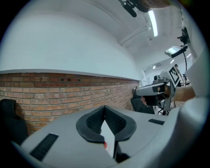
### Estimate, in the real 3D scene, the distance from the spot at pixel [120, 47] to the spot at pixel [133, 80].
Looks like 57.2 inches.

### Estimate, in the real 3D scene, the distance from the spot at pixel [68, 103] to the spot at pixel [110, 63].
Looks like 32.2 inches.

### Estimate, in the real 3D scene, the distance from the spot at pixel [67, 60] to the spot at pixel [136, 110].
Looks like 53.2 inches.

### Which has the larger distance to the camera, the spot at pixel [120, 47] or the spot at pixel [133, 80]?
The spot at pixel [133, 80] is further.

